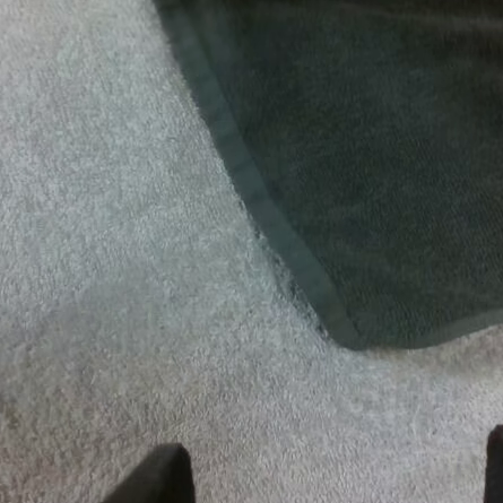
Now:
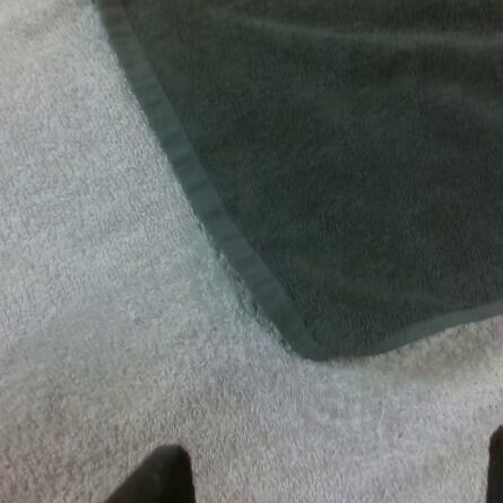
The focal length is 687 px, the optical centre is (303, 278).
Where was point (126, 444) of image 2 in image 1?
[155, 424]
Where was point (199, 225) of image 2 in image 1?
[240, 203]
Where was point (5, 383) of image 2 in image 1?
[35, 354]
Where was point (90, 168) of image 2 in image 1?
[131, 137]
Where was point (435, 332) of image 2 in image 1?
[477, 329]
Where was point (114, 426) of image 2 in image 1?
[145, 405]
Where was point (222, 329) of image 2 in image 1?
[258, 312]
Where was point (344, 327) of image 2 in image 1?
[383, 317]
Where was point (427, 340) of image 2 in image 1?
[467, 335]
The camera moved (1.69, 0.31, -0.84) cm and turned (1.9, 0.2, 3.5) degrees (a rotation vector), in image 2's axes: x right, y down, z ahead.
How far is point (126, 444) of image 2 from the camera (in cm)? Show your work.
In image 1: (155, 424)
Lens distortion: small
With the camera's turn undone = (155, 424) rotated by (-1.9, -0.2, -3.5) degrees = (161, 457)
Shift in x = 161 - 126 = 35 px
Pixels from centre = 161 - 303 = -142 px
Depth = (focal length * move right - pixels from centre * move ahead) / shift = (687 * 1.69 - (-142) * (-0.84)) / 35 = (1161.03 - 119.28) / 35 = 1041.75 / 35 = 29.8 cm
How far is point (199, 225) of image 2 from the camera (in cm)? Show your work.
In image 1: (240, 203)
Lens distortion: small
With the camera's turn undone = (240, 203) rotated by (-1.9, -0.2, -3.5) degrees = (234, 230)
Shift in x = 234 - 199 = 35 px
Pixels from centre = 234 - 303 = -69 px
Depth = (focal length * move right - pixels from centre * move ahead) / shift = (687 * 1.69 - (-69) * (-0.84)) / 35 = (1161.03 - 57.96) / 35 = 1103.07 / 35 = 31.5 cm
